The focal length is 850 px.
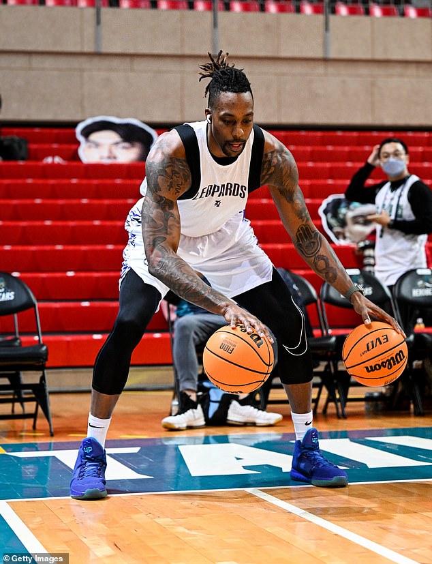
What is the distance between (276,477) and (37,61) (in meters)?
9.73

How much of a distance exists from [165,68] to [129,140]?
6.63 feet

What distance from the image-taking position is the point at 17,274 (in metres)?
8.55

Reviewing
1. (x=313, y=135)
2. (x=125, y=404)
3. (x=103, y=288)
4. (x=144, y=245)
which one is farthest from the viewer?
(x=313, y=135)

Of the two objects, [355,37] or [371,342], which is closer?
[371,342]

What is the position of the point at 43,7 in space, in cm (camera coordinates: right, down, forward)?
(-247, -393, 1221)

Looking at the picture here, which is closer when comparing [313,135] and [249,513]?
[249,513]

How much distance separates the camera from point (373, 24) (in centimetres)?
1302

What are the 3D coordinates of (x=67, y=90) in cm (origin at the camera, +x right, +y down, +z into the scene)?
(-215, -278, 1238)

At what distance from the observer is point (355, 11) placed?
13.4m

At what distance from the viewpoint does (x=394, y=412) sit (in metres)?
6.43

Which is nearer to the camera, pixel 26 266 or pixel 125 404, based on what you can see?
pixel 125 404

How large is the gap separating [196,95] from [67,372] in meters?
6.17

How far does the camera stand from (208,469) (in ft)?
13.7

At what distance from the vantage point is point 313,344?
6066mm

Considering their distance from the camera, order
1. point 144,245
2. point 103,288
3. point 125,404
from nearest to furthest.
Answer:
1. point 144,245
2. point 125,404
3. point 103,288

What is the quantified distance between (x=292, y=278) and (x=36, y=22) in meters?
7.32

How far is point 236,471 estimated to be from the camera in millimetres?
4105

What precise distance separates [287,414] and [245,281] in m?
2.79

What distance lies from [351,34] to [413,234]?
23.6 ft

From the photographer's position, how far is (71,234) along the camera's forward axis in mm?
9273

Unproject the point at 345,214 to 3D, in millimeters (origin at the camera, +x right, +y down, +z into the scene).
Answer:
(1445, -751, 9484)

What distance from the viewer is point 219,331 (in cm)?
338
